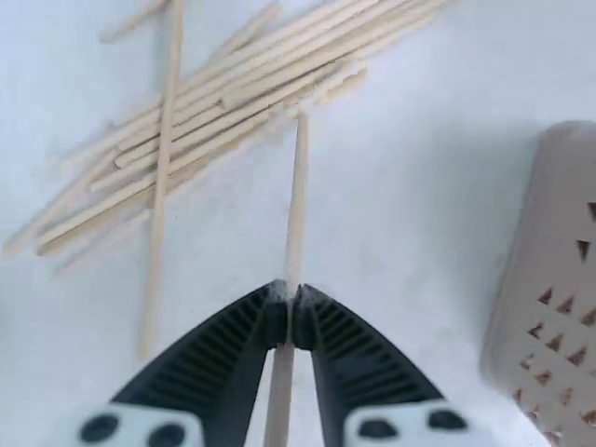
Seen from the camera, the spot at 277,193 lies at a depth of 242mm.
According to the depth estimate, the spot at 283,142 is 237mm from the camera.
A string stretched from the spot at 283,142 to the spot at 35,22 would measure 152mm.
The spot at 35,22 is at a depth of 234mm.
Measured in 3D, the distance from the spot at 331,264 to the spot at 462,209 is 81mm.
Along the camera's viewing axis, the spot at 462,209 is 242mm out.
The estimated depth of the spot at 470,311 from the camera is 251mm.
